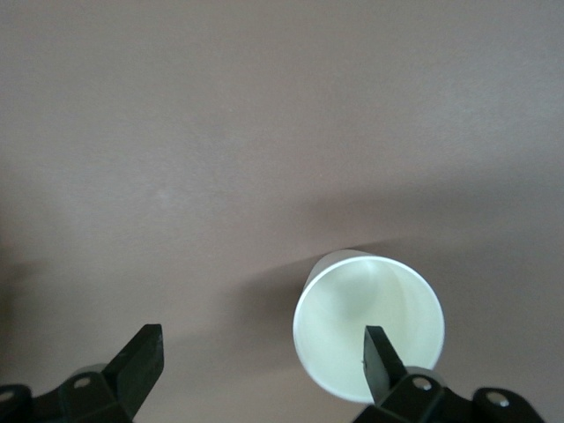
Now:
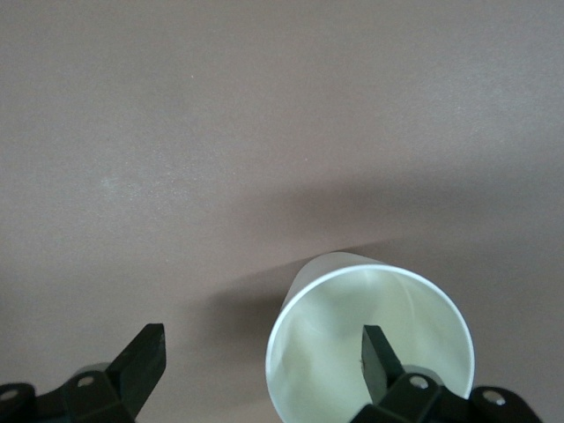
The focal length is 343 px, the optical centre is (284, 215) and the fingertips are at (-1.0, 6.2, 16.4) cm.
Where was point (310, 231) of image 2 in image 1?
[324, 232]
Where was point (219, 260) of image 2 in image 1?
[251, 256]
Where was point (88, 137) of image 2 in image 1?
[148, 158]
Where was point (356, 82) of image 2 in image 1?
[361, 113]
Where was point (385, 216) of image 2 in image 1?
[385, 220]
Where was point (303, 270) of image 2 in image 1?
[317, 263]
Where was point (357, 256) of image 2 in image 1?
[361, 252]
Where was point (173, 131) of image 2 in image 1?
[215, 153]
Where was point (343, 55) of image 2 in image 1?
[350, 92]
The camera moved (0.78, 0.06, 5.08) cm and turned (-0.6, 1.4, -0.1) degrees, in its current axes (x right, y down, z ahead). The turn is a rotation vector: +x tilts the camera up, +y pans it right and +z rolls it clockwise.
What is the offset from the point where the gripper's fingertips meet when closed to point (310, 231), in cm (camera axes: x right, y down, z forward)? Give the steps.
Match in image 1: (324, 232)
Lens distortion: small
With the camera's turn undone = (324, 232) rotated by (0.6, -1.4, 0.1) degrees = (315, 228)
Parallax in x = 315 - 310 = 5 px, too small to triangulate
Estimated depth ~ 20.4 cm
Right of the camera = (x - centre x) * depth / focal length = (310 - 284) * 20.4 / 343 = 1.5 cm
Down from the camera = (y - centre y) * depth / focal length = (231 - 215) * 20.4 / 343 = 1.0 cm
From the fingertips = (right, down, depth) - fingertips = (1.5, 1.0, 20.4) - (-1.0, 6.2, 16.4) = (2.5, -5.2, 4.0) cm
Between the fingers? no
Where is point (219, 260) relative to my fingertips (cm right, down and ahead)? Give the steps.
Match in image 1: (251, 256)
Lens distortion: small
With the camera's turn undone = (251, 256) rotated by (0.6, -1.4, 0.1) degrees = (242, 252)
Parallax in x = 242 - 219 = 23 px
Pixels from centre = 242 - 284 = -42 px
Depth = (focal length * move right - pixels from centre * move ahead) / parallax = (343 * 0.78 - (-42) * 5.08) / 23 = (267.54 - (-213.36)) / 23 = 480.9 / 23 = 20.9 cm
Right of the camera = (x - centre x) * depth / focal length = (219 - 284) * 20.9 / 343 = -4.0 cm
Down from the camera = (y - centre y) * depth / focal length = (260 - 215) * 20.9 / 343 = 2.7 cm
From the fingertips = (right, down, depth) - fingertips = (-4.0, 2.7, 20.9) - (-1.0, 6.2, 16.4) = (-3.0, -3.5, 4.5) cm
Between the fingers? no
